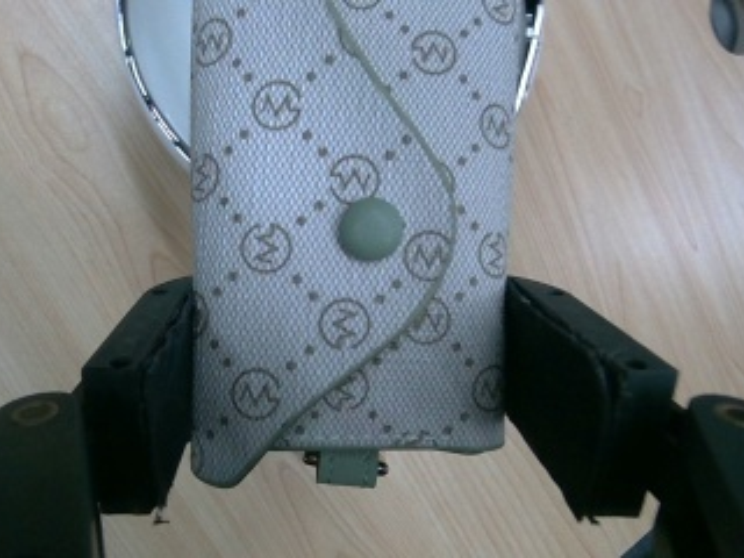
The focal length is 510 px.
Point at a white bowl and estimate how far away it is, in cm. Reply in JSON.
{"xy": [152, 70], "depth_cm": 16.2}
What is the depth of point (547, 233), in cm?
28.0
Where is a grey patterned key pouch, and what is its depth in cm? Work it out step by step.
Position in the image: (349, 222)
Endpoints: (196, 242), (505, 242)
Span in the image = 505 - 196 = 309 px
True span ~ 5.2 cm
Distance = focal length * true span / span in the image = 510 * 5.2 / 309 = 8.6 cm
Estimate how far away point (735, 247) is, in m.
0.317
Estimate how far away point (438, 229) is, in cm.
8.4
